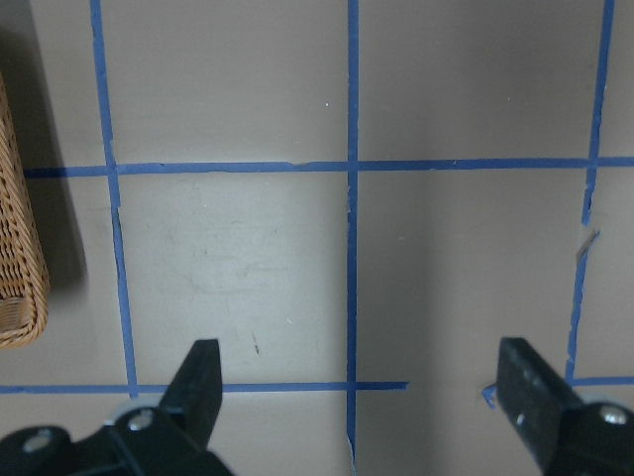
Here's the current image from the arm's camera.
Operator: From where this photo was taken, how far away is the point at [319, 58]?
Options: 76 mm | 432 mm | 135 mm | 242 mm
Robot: 432 mm
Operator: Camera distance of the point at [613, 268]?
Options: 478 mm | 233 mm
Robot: 478 mm
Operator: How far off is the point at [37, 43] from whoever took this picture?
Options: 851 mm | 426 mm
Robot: 426 mm
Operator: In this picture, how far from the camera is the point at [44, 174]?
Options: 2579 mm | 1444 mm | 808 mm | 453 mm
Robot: 453 mm
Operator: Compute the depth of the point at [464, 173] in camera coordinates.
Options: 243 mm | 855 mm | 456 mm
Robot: 456 mm
